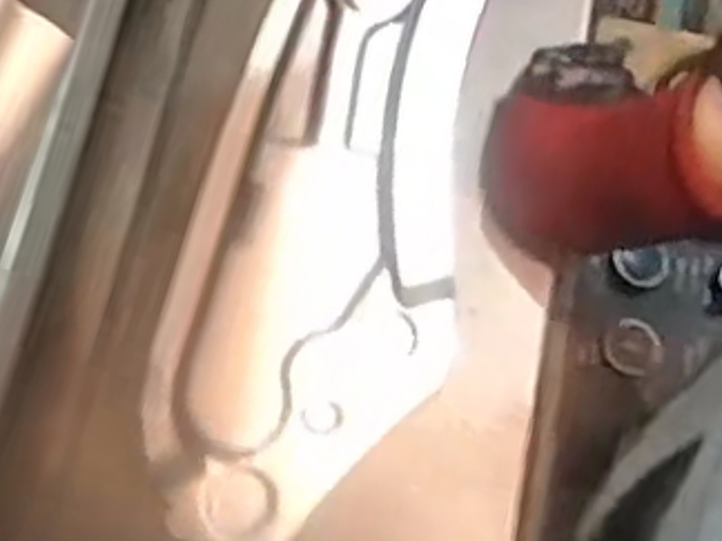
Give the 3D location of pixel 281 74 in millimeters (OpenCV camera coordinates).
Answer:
(-39, -97, 619)

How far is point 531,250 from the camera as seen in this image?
1.981 feet

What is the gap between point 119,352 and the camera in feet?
1.946

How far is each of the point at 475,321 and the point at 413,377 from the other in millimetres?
43

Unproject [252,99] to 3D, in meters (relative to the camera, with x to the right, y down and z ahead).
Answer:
(-0.053, -0.085, 0.614)

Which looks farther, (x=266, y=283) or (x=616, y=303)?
(x=616, y=303)

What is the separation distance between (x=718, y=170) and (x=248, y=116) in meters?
0.232

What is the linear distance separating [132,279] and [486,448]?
185 mm

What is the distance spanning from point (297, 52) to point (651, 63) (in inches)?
8.48

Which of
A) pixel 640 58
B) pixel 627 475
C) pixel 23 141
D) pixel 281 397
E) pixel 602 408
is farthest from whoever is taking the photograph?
pixel 640 58

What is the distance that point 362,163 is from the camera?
59.9 centimetres

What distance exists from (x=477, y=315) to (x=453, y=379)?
0.120 ft

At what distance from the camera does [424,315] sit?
58.6 centimetres

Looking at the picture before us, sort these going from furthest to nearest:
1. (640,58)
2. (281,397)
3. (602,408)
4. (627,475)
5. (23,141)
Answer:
(640,58)
(602,408)
(281,397)
(627,475)
(23,141)

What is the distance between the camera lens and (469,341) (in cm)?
58.7

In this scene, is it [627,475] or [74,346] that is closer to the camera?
[627,475]

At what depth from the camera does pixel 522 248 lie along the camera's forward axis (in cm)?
60.5

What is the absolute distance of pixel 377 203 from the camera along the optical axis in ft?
1.952

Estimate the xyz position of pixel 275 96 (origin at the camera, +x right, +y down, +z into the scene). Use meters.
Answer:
(-0.042, -0.086, 0.615)

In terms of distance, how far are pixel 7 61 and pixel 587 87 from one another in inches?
11.51

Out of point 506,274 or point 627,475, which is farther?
point 506,274

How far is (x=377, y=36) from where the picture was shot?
2.039ft

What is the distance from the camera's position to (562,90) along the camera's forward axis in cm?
54.4
